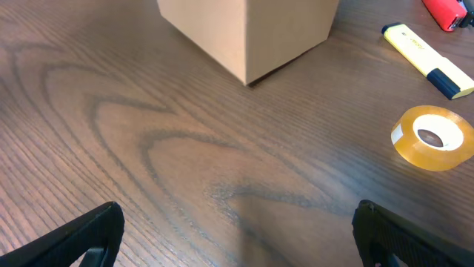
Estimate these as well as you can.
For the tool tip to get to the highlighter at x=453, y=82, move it 208 mm right, 20 mm up and 157 mm forward.
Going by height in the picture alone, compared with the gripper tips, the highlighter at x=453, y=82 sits higher.
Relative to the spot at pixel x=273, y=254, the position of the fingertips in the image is higher.
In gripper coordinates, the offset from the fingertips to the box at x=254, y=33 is 16 mm right, 62 mm up and 158 mm forward.
